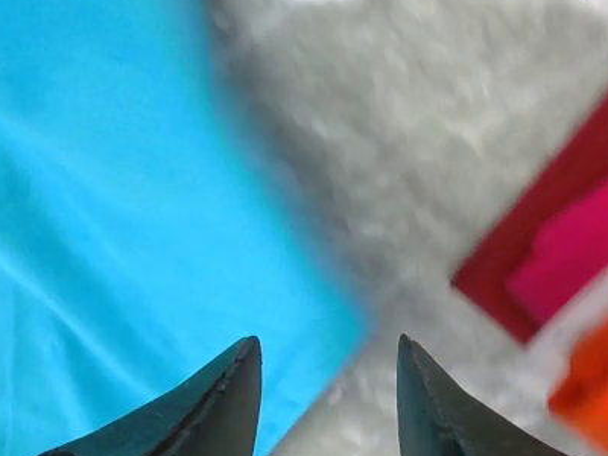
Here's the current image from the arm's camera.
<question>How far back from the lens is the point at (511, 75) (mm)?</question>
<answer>About 243 millimetres.</answer>
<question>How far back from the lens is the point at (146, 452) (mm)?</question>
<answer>About 78 millimetres.</answer>
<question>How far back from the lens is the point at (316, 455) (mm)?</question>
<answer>About 297 millimetres.</answer>
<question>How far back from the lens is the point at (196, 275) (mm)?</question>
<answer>About 274 millimetres.</answer>
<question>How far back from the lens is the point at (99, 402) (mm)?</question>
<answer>About 295 millimetres.</answer>
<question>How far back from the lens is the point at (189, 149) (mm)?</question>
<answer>About 260 millimetres.</answer>
